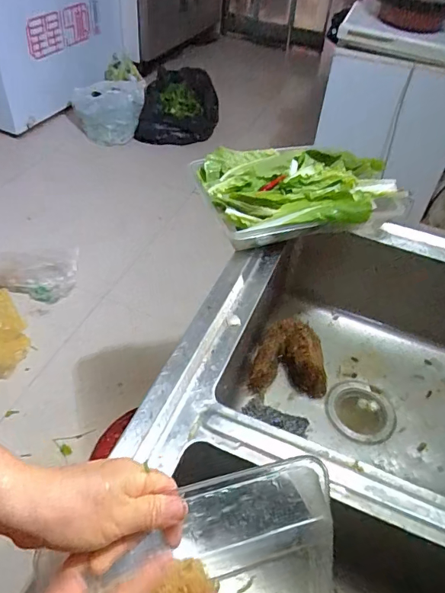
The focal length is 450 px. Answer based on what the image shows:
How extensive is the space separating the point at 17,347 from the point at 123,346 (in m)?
0.314

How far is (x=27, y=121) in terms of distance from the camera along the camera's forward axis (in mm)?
2185

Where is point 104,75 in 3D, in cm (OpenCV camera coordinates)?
(-66.0, -123.7, 249.9)

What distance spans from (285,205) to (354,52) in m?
1.137

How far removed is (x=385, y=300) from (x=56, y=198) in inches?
61.42

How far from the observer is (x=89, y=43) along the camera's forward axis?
91.52 inches

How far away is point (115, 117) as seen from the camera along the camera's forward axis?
7.295ft

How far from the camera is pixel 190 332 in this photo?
572 mm

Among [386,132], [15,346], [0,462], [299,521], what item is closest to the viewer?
[0,462]

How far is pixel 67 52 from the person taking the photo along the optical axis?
7.274 feet

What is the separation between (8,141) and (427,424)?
2198 mm

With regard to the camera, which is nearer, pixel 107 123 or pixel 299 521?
pixel 299 521

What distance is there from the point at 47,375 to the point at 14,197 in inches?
35.67

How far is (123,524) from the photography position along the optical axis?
29.4 centimetres

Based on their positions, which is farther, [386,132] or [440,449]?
[386,132]

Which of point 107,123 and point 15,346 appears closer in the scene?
point 15,346

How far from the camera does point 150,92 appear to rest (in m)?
2.264

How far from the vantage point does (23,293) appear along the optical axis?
152.9 centimetres

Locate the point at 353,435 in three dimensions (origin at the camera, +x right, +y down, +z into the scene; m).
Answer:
(0.207, 0.219, 0.701)

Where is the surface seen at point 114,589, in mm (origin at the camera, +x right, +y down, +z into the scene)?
(-65, 177, 269)

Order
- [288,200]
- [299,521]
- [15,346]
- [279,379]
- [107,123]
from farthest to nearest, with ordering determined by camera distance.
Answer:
[107,123]
[15,346]
[279,379]
[288,200]
[299,521]

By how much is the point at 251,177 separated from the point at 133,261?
3.661ft

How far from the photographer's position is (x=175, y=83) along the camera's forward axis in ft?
7.578
